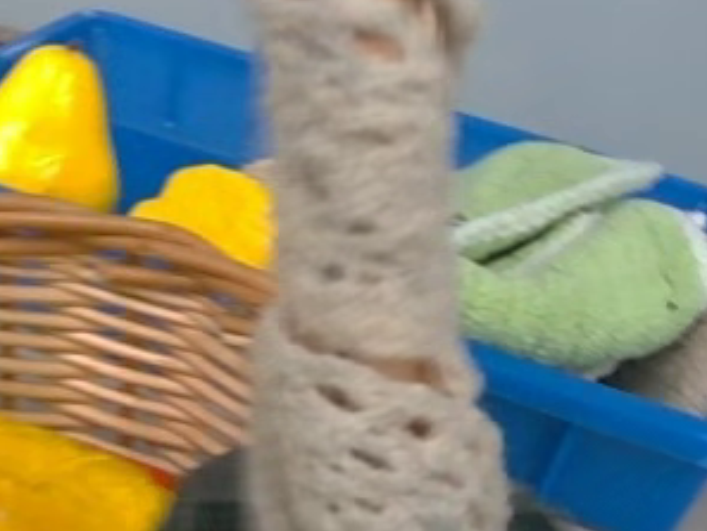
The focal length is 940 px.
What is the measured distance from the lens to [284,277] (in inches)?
2.62

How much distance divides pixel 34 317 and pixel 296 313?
0.19 meters

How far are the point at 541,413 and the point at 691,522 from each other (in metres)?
0.09

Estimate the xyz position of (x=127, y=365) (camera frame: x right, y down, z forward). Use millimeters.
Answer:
(-59, 26, 243)

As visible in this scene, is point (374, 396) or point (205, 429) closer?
point (374, 396)

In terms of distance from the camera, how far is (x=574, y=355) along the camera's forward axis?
329 mm

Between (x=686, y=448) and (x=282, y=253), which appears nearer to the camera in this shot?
(x=282, y=253)

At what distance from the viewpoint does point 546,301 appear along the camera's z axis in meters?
0.33

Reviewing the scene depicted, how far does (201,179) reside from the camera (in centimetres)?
36.4

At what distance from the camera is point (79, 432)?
0.24 m

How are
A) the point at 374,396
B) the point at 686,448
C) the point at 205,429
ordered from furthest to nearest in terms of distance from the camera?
the point at 686,448, the point at 205,429, the point at 374,396

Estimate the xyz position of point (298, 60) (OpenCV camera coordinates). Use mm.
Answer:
(-4, -14, 65)

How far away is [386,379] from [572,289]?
0.909ft

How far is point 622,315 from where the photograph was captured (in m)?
0.33

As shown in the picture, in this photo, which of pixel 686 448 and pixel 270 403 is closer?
pixel 270 403

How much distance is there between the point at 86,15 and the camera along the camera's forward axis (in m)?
0.53

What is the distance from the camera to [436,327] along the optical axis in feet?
0.21

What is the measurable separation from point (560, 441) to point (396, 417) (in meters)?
0.28

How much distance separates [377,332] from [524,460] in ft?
0.93

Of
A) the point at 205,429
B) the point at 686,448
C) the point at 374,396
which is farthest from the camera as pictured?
the point at 686,448

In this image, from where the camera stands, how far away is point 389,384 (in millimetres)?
64

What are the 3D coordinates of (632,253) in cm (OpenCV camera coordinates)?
(9.7, -0.3, 34.3)
